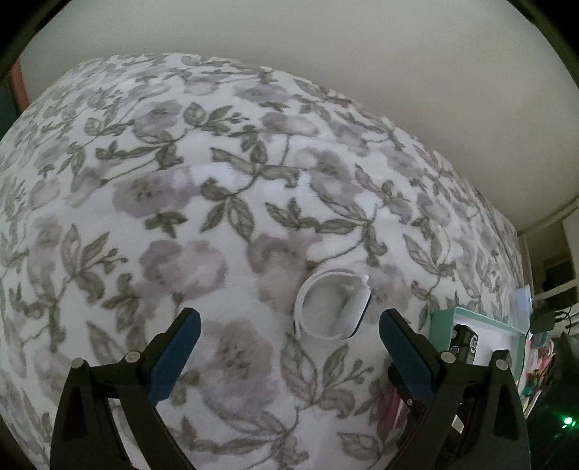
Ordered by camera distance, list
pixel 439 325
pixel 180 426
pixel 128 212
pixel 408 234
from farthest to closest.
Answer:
1. pixel 408 234
2. pixel 439 325
3. pixel 128 212
4. pixel 180 426

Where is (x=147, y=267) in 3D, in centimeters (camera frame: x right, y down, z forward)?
(-10.3, 1.4, 13.8)

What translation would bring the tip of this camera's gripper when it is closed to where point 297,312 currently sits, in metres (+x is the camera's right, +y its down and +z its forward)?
(0.006, 0.007, 0.011)

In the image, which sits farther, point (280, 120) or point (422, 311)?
point (280, 120)

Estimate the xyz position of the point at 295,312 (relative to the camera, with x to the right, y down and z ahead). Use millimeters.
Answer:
(4, 41, 142)

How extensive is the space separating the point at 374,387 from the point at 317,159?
221 millimetres

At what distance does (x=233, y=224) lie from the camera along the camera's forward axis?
0.168 m

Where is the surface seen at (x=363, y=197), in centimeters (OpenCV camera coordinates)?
(7.4, -5.1, 20.9)

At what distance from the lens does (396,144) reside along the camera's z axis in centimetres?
27.0

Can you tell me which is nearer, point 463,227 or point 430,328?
point 430,328

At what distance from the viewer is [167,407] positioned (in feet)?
0.353

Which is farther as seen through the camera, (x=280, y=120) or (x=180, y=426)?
(x=280, y=120)

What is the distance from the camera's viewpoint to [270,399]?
129 mm

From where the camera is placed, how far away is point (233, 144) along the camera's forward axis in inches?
7.69

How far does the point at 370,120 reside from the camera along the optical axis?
0.276 metres

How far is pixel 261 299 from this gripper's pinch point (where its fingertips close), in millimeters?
30

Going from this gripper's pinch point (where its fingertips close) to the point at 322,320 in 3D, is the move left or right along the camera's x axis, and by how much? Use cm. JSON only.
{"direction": "right", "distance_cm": 2.5}

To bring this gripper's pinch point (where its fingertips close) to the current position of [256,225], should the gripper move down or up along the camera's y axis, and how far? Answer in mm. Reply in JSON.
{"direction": "up", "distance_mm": 53}

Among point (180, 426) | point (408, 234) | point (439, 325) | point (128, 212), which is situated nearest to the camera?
point (180, 426)

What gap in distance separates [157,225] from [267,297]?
0.332ft

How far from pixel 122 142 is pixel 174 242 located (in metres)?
0.142

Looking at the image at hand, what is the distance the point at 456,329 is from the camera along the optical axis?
176mm

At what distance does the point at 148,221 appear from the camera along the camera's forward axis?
15.0 cm

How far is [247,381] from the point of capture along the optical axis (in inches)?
5.15

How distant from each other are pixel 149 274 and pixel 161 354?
0.298 ft

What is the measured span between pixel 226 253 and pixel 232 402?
0.108 m

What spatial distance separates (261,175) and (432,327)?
0.723 ft
